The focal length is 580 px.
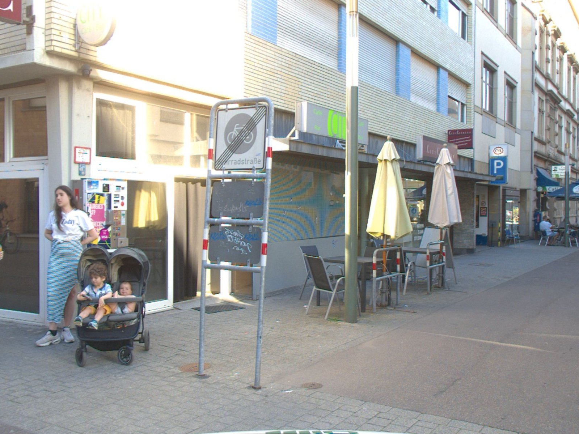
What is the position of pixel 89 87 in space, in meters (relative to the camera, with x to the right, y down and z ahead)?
(-2.55, -1.57, 7.40)

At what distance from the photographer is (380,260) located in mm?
8821

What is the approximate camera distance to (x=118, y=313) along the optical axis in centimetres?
609

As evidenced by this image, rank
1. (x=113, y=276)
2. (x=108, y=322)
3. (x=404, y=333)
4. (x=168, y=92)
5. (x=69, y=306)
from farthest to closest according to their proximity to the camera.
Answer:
(x=168, y=92) > (x=404, y=333) > (x=69, y=306) > (x=113, y=276) > (x=108, y=322)

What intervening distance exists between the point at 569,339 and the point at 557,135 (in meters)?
35.3

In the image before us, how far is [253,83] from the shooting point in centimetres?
991

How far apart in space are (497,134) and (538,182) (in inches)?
354

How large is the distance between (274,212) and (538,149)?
26613mm

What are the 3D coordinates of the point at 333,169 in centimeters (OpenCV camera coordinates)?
(95, -99, 1274)

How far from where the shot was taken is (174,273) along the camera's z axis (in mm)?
8984

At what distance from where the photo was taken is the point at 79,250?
22.1 feet

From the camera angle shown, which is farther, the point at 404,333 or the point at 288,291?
the point at 288,291

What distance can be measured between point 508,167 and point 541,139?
8.70 metres

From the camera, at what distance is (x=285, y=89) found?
10.8 metres

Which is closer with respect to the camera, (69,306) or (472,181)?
(69,306)

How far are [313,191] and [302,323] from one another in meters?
4.15

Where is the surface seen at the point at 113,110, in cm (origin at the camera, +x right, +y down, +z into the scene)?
(-245, -141, 810)

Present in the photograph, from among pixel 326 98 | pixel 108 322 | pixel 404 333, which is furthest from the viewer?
pixel 326 98

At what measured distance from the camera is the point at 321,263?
34.3 ft

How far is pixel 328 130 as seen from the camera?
35.1ft

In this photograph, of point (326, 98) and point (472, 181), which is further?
point (472, 181)

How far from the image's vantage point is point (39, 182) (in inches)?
297

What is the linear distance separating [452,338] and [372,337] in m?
1.03
